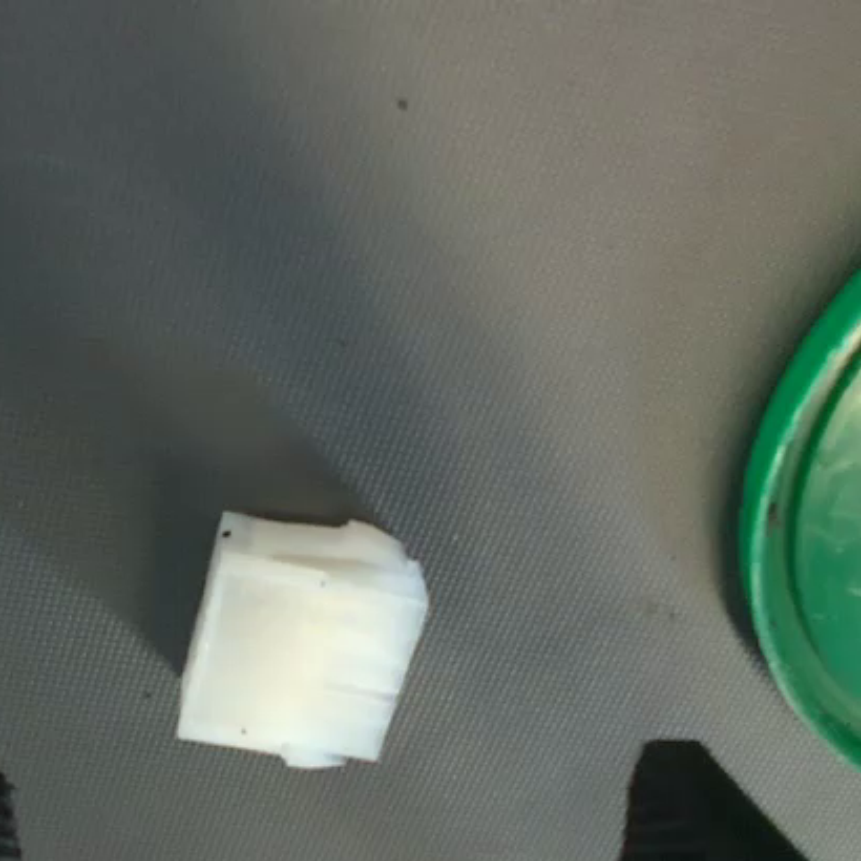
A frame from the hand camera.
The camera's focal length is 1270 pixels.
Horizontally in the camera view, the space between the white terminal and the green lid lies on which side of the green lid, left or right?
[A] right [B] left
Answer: [B] left
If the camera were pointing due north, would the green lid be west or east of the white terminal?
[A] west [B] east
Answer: [B] east
